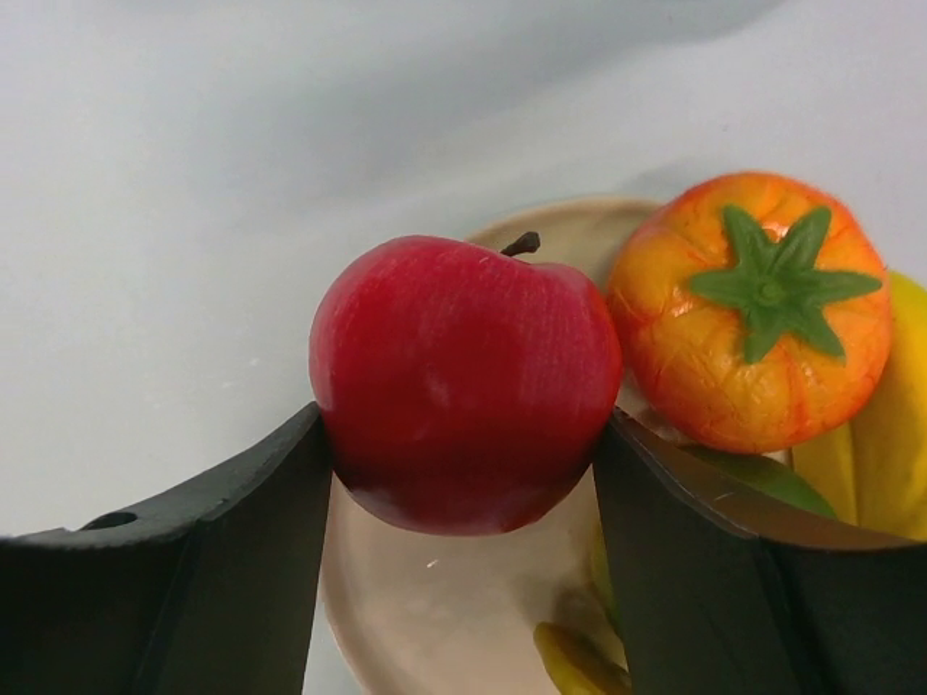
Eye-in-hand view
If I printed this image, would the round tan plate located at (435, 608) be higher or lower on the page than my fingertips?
Lower

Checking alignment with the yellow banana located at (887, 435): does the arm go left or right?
Right

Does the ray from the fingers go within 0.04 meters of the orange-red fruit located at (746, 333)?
Nope

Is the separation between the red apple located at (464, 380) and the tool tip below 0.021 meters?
Nope

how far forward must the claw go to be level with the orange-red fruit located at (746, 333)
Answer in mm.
11 millimeters

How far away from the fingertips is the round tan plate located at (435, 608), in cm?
8.1 centimeters

